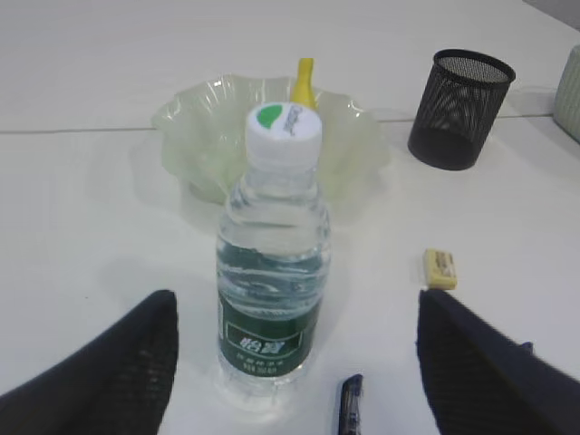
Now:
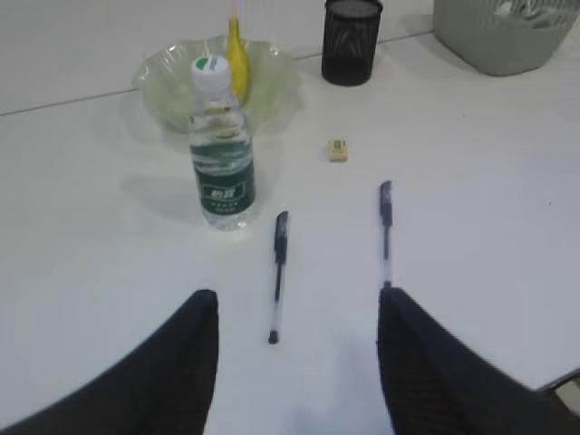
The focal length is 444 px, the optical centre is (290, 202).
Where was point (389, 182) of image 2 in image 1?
[529, 346]
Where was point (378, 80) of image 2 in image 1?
[484, 166]
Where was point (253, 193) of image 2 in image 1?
[310, 341]
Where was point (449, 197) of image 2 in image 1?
out of view
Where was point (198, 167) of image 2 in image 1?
[226, 295]
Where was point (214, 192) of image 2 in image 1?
[246, 341]
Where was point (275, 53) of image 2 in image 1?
[355, 113]
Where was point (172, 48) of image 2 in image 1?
[218, 83]
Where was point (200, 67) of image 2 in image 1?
[265, 123]
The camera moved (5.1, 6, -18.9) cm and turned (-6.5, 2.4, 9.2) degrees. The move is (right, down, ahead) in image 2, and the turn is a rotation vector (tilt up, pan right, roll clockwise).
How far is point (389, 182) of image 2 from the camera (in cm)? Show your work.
Same point in image 1: (529, 346)
Lens distortion: small
With the camera's turn undone = (529, 346) rotated by (6.5, -2.4, -9.2) degrees = (515, 254)
Disparity in x = 515 - 389 = 126 px
Pixels from centre = 515 - 290 = 225 px
Depth = (focal length * move right - pixels from centre * move ahead) / disparity = (444 * 5.1 - 225 * (-18.9)) / 126 = (2264.4 - (-4252.5)) / 126 = 6516.9 / 126 = 51.7 cm
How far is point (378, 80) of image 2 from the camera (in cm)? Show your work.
Same point in image 1: (484, 166)
Lens distortion: small
With the camera's turn undone = (484, 166) rotated by (6.5, -2.4, -9.2) degrees = (454, 86)
Disparity in x = 454 - 378 = 76 px
Pixels from centre = 454 - 290 = 164 px
Depth = (focal length * move right - pixels from centre * move ahead) / disparity = (444 * 5.1 - 164 * (-18.9)) / 76 = (2264.4 - (-3099.6)) / 76 = 5364 / 76 = 70.6 cm
